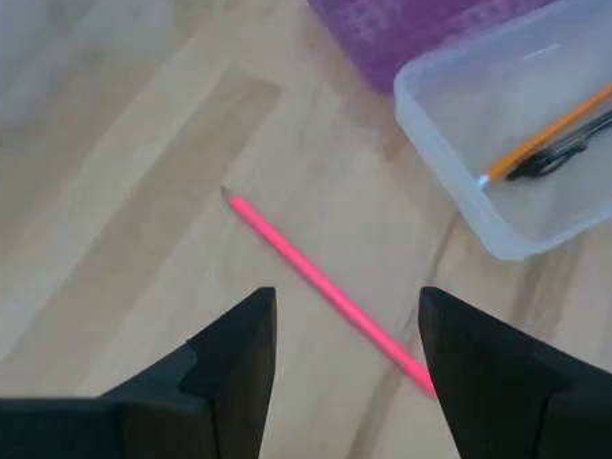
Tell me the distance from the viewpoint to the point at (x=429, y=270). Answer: 24.6 cm
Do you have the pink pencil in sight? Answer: yes
